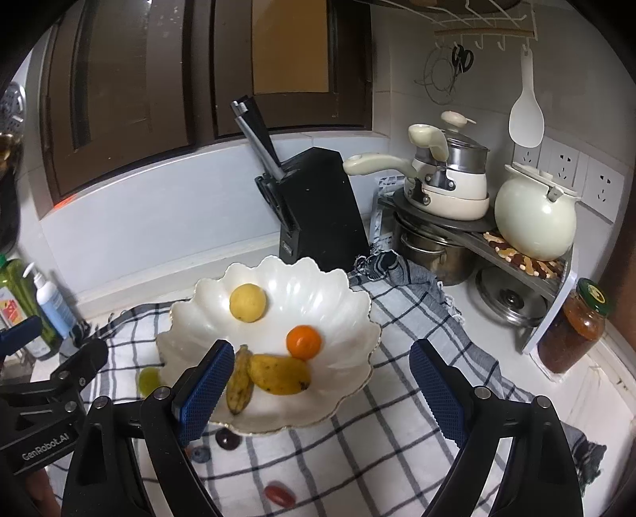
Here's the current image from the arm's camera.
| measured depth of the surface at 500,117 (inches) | 12.7 |
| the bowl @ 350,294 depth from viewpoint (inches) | 13.8 |
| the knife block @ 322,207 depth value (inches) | 14.6 |
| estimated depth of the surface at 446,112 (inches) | 13.1 |
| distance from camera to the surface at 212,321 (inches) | 13.8 |
